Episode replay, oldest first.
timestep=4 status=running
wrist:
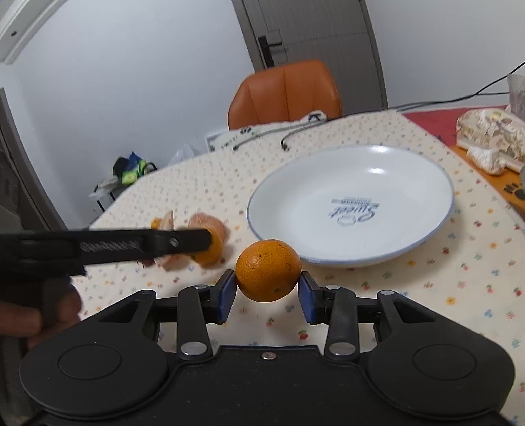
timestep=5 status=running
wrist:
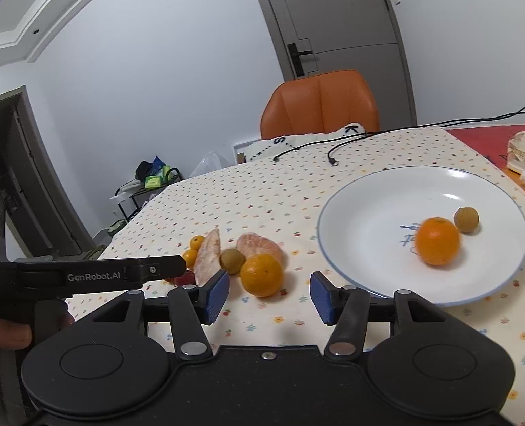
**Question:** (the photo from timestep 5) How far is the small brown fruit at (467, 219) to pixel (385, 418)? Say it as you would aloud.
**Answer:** two hundred twenty-nine millimetres

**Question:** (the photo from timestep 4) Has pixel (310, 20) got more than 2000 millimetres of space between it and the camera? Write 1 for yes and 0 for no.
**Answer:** 0

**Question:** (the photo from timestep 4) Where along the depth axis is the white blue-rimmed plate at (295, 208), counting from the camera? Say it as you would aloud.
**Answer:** two hundred ninety millimetres

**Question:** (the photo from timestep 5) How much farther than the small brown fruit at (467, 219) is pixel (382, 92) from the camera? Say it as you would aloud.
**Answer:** one thousand two hundred ninety-six millimetres

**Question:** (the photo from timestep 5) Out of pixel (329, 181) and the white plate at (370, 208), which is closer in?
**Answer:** the white plate at (370, 208)

